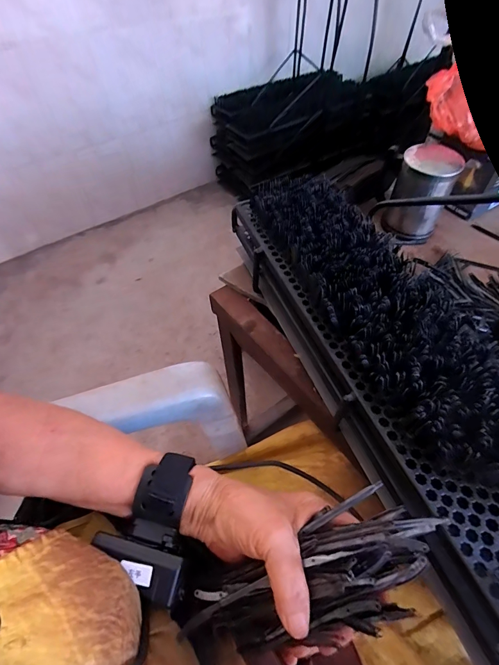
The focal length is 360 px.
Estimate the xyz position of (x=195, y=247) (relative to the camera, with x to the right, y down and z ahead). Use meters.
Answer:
(-0.198, -0.314, 1.329)

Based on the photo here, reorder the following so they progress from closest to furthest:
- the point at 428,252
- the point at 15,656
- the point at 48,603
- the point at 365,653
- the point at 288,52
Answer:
the point at 15,656, the point at 48,603, the point at 365,653, the point at 428,252, the point at 288,52

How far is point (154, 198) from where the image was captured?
152.2cm

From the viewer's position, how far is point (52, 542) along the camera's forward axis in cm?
22.6

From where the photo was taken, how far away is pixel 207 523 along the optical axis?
0.252 meters

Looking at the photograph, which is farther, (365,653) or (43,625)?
(365,653)

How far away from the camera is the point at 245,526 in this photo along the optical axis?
23.0 centimetres

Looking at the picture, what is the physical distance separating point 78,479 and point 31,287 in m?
1.202

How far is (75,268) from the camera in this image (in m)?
1.279

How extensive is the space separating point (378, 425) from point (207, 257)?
1.064 meters

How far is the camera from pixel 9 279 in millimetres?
1261

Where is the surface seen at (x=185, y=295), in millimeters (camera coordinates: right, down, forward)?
(-205, -119, 1143)

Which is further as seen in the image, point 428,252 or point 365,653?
point 428,252

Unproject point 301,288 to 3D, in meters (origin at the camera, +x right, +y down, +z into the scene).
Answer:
(0.056, -0.047, 0.382)

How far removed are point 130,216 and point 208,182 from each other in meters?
0.364

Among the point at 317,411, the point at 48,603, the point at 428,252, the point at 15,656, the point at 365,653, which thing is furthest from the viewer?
the point at 428,252

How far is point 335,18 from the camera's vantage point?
1.033 meters

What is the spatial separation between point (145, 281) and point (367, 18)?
1.053 metres

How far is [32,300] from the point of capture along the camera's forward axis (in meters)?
1.227

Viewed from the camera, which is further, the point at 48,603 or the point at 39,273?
the point at 39,273

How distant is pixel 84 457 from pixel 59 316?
104.0 centimetres

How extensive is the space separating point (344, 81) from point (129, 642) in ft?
4.986

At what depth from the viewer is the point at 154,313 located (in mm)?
1130
